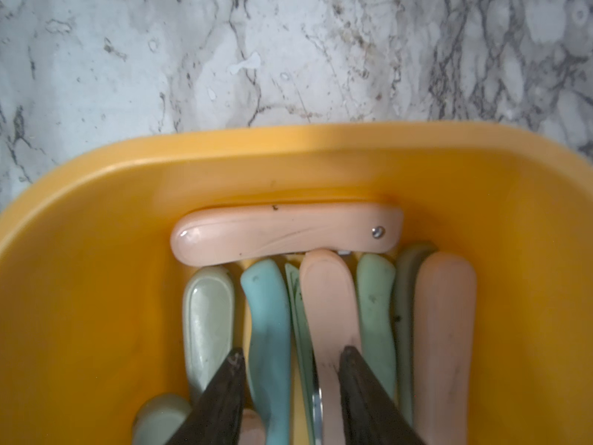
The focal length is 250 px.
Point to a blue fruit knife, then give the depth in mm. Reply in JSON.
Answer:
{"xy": [268, 328], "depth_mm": 106}

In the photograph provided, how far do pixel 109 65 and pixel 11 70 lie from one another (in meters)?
0.043

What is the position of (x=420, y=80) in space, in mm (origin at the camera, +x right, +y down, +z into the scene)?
(60, -64, 123)

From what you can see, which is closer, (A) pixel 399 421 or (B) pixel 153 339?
(A) pixel 399 421

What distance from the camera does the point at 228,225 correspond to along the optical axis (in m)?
0.102

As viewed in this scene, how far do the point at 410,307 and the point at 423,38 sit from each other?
11.8 centimetres

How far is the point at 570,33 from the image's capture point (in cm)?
12.9

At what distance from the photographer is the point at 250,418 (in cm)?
10.1

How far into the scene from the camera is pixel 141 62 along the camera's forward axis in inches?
4.35

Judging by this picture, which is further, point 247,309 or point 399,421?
point 247,309

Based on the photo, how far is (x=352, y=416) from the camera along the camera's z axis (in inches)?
3.09

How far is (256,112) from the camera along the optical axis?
11.6cm

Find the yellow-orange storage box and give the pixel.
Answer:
(314, 162)

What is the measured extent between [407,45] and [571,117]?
3.52 inches

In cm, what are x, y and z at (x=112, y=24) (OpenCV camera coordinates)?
(-8.4, -8.4, 10.9)

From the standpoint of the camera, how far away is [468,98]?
4.91 inches

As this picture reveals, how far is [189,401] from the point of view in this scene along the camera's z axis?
0.103 m

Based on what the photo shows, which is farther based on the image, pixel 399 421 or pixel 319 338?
pixel 319 338

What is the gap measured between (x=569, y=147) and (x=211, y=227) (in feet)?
0.582
